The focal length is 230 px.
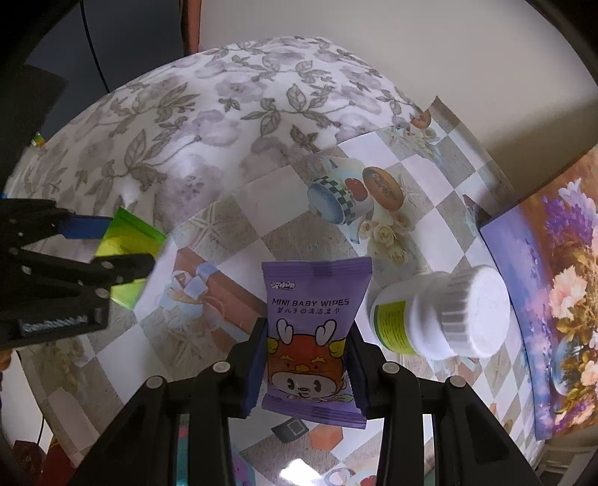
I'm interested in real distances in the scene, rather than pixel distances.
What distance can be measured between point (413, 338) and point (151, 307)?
0.187m

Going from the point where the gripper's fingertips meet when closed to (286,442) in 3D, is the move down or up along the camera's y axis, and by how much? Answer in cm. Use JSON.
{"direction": "down", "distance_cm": 10.9}

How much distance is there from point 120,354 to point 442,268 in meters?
0.317

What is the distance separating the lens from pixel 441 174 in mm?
250

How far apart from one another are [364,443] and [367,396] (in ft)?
0.492

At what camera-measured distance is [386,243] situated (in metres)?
0.204

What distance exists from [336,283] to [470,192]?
28.7 centimetres

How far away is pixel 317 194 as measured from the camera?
0.660ft

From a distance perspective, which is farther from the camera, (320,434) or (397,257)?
(397,257)

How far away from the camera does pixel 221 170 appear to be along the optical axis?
18.9 centimetres

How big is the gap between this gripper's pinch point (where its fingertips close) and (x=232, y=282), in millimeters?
71

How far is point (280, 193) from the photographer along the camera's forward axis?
194 mm

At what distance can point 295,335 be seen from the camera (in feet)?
0.345

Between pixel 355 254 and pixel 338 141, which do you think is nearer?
pixel 355 254

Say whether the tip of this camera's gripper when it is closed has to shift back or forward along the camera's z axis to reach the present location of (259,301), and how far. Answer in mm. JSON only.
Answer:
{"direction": "forward", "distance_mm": 40}

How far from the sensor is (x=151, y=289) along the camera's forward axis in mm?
154

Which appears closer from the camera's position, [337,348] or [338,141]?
[337,348]

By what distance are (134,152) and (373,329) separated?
293mm

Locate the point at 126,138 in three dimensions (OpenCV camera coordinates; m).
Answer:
(-0.203, -0.144, 0.177)

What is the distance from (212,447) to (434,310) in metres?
0.119

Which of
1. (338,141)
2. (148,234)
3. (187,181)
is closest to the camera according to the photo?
(148,234)

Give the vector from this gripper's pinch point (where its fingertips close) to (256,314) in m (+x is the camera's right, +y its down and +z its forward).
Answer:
(-0.036, 0.002, 0.038)

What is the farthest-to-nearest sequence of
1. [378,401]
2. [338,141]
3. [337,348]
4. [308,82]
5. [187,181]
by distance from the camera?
[308,82]
[338,141]
[187,181]
[337,348]
[378,401]

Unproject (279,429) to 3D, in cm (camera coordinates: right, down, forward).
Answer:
(-1.9, 13.2, 14.8)

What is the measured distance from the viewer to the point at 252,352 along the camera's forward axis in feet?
0.289

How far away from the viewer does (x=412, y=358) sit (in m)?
0.183

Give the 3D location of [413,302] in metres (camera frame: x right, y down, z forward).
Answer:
(0.067, 0.024, 0.127)
